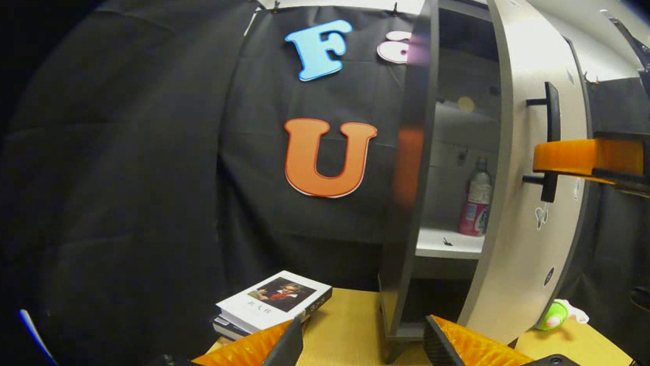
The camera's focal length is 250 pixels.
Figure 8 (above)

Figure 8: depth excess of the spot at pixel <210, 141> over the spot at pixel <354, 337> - 11.1 in
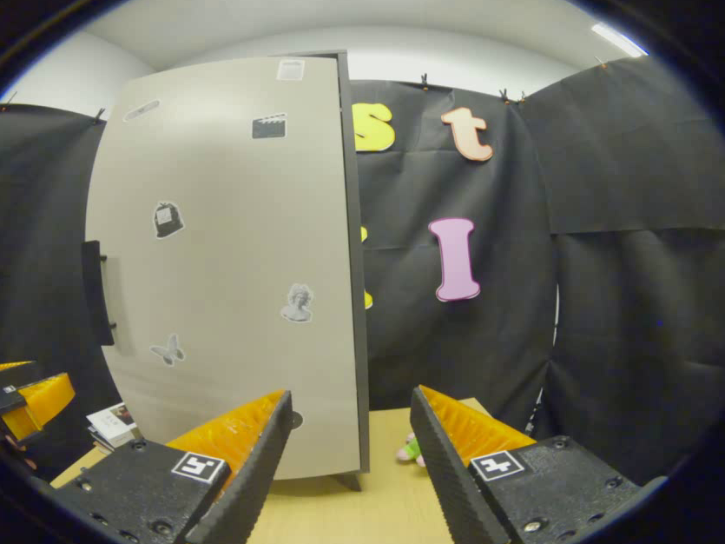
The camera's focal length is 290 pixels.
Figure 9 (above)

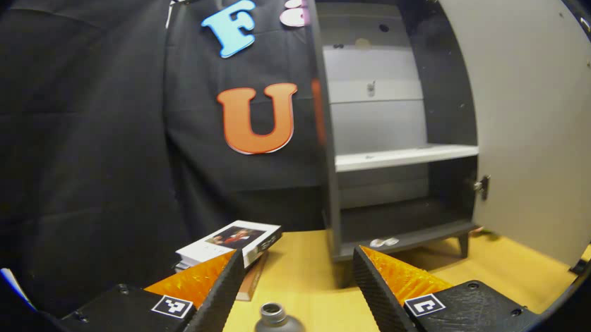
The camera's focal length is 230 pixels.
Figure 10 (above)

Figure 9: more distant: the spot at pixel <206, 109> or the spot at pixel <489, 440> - the spot at pixel <206, 109>
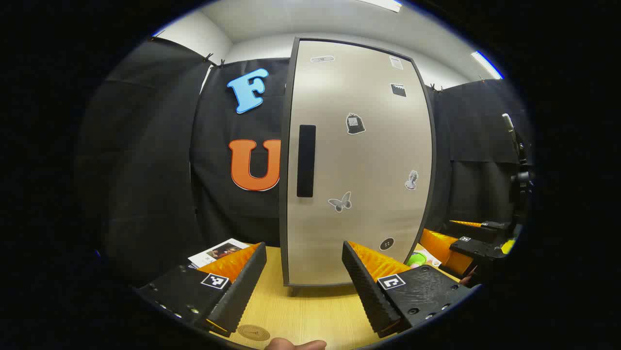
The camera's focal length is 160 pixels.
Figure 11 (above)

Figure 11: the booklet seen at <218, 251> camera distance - 17.9 in
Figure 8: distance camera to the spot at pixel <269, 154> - 32.4 in
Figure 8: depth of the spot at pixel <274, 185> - 32.3 in
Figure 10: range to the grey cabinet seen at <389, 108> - 24.1 in
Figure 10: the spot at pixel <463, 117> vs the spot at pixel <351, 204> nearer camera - the spot at pixel <463, 117>
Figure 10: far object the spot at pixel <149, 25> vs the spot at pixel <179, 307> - the spot at pixel <149, 25>
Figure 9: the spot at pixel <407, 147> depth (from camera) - 36.1 in
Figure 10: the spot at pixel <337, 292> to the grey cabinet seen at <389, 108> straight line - 22.7 in
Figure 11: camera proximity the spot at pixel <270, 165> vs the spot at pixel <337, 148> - the spot at pixel <337, 148>
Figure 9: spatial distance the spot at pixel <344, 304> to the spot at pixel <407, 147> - 32.2 in
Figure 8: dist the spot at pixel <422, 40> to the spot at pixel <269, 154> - 23.8 in
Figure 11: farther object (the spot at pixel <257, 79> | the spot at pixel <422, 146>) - the spot at pixel <257, 79>
